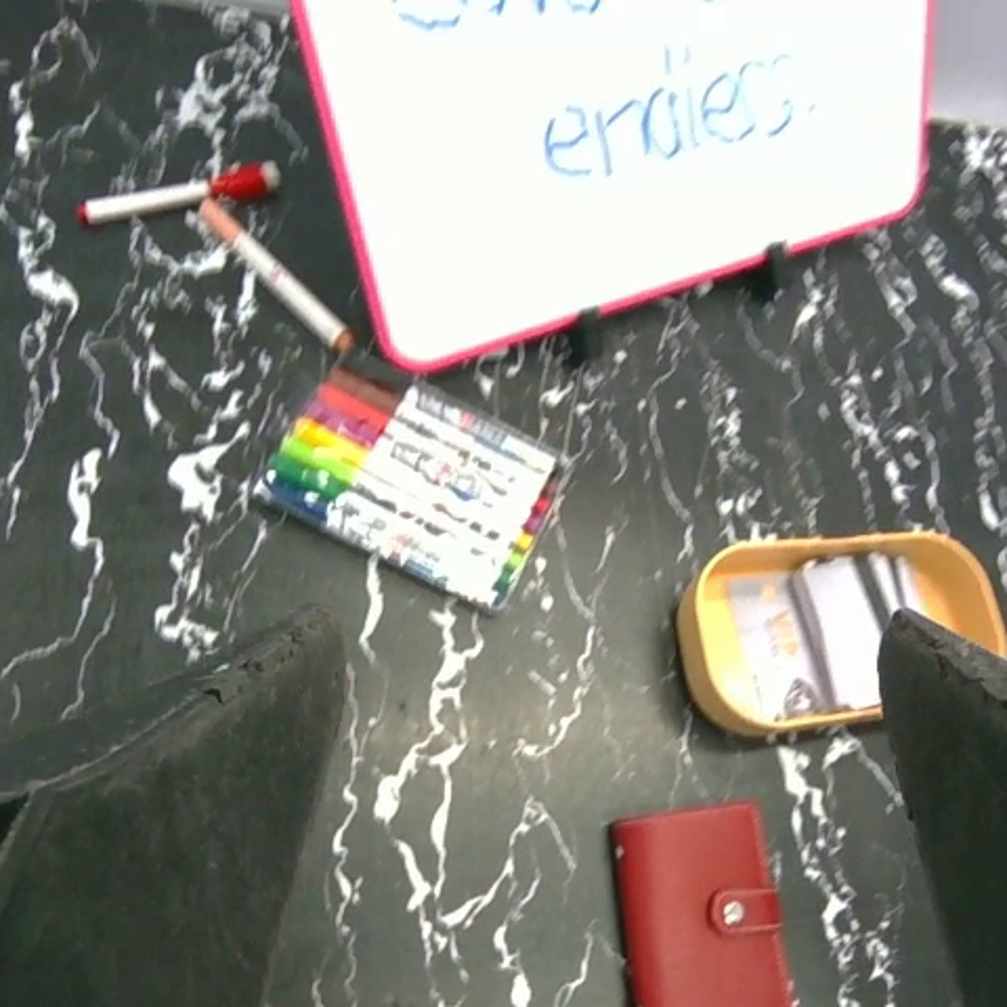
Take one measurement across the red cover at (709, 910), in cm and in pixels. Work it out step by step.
Actual span ≈ 8.0 cm
Edges: (623, 921), (779, 902)
Span in the image = sqrt((779 - 623)^2 + (921 - 902)^2) = 157 px
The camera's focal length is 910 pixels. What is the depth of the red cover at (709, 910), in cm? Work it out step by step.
Distance from the camera = focal length * actual span / span in the image = 910 * 8.0 / 157 = 46.4 cm
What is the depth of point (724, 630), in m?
0.522
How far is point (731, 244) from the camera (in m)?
0.592
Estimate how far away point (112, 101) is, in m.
0.546
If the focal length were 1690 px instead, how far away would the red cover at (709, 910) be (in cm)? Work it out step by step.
Distance from the camera = focal length * actual span / span in the image = 1690 * 8.0 / 157 = 86.1 cm
